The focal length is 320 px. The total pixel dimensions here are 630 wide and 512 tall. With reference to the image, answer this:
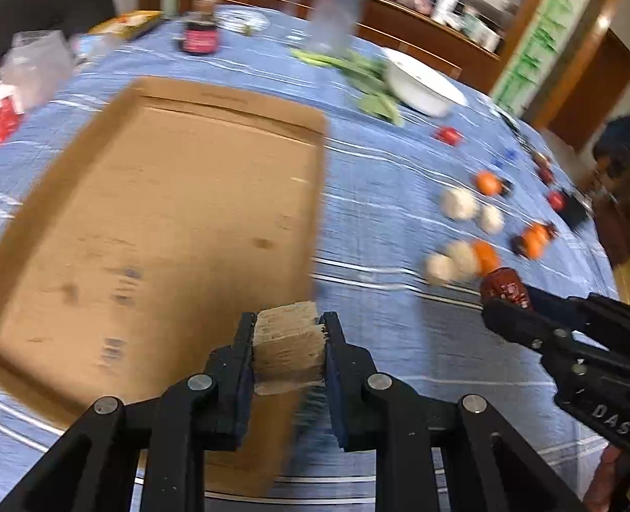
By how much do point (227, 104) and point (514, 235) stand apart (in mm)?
367

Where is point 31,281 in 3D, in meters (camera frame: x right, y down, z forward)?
(-0.196, 0.022, 0.153)

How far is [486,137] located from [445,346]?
1.406 feet

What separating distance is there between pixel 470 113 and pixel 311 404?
57.8cm

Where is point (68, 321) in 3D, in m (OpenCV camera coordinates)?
(-0.155, 0.045, 0.151)

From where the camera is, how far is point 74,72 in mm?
509

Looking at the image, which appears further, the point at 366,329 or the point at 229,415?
the point at 366,329

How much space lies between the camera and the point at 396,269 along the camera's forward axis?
253 millimetres

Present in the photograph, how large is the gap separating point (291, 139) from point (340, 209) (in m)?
0.095

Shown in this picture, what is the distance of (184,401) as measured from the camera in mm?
68

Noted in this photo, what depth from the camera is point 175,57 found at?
0.340m

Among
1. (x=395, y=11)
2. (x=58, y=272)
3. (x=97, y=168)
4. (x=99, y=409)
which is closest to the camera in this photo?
(x=99, y=409)

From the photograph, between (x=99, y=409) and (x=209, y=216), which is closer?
(x=99, y=409)

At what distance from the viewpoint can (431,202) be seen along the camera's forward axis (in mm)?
313

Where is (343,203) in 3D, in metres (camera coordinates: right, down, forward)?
(0.026, -0.047, 0.276)

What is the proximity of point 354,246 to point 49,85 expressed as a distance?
753mm

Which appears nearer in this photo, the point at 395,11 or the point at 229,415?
the point at 229,415

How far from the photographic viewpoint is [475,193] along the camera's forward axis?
1.178ft

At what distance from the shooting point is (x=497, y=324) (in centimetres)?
14.3

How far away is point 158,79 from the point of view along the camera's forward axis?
0.820ft

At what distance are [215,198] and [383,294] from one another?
0.151m

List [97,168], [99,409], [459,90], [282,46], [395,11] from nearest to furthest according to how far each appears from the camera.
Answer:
[99,409]
[97,168]
[282,46]
[459,90]
[395,11]

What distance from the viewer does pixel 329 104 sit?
32.5cm
